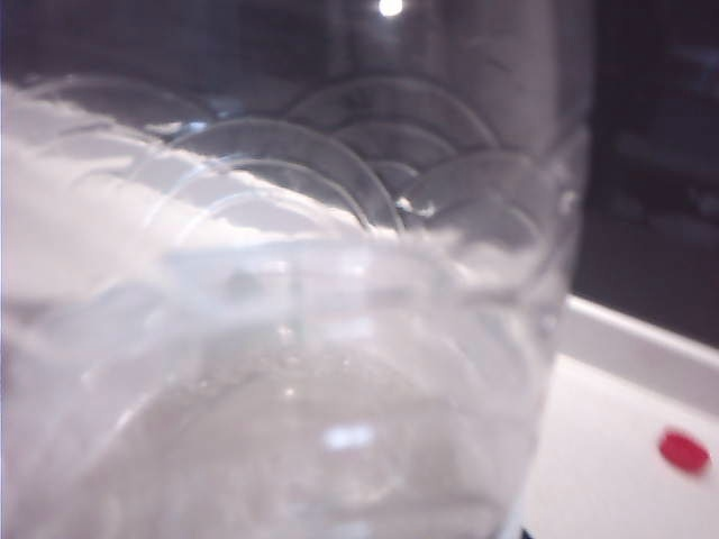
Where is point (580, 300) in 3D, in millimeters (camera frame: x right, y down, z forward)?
(203, 31, 485)

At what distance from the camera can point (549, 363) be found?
1.508 feet

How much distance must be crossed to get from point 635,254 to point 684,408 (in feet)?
0.476

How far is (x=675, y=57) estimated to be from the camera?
41.1 centimetres

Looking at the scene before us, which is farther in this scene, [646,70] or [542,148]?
[542,148]

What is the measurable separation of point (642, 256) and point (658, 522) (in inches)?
9.15

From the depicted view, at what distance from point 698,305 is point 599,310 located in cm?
8.5

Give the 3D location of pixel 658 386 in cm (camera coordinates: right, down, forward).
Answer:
(26.6, 10.8, 46.7)

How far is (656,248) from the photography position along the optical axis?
0.460m

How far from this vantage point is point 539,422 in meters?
0.383

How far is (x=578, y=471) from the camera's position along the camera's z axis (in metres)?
0.345

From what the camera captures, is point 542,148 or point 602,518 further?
point 542,148

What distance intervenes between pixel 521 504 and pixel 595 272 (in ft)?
0.839

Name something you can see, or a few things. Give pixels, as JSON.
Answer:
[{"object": "bottle", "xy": [293, 338]}]

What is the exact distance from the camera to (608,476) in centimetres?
34.9

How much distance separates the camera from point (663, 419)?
437mm

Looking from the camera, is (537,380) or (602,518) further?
(537,380)

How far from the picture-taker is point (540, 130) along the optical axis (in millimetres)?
650
